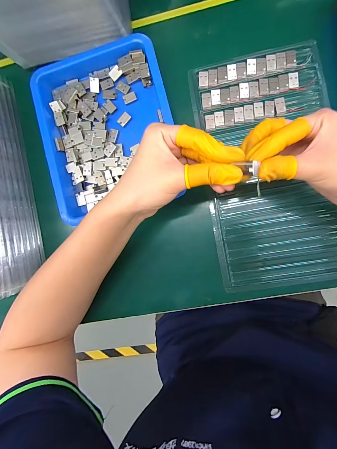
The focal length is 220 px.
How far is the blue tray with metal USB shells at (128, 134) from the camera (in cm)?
29.0
